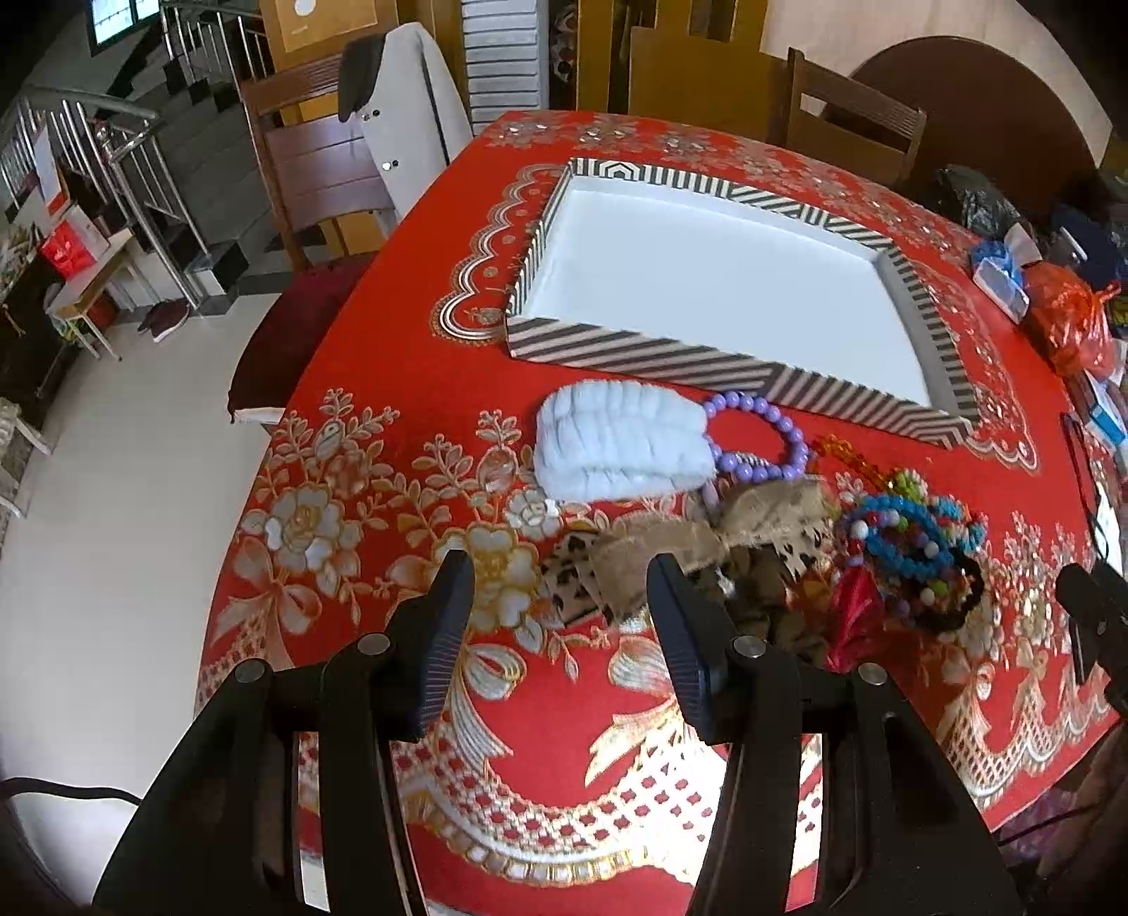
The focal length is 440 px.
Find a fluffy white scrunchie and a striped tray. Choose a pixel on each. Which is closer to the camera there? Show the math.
Fluffy white scrunchie: pixel (608, 440), depth ≈ 17.9 cm
Striped tray: pixel (538, 338), depth ≈ 22.7 cm
Compare the depths: 17.9 < 22.7
Closer to the camera: fluffy white scrunchie
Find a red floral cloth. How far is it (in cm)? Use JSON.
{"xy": [562, 787], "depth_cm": 14.7}
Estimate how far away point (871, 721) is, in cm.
5.1
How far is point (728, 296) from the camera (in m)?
0.278
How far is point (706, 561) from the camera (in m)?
0.162
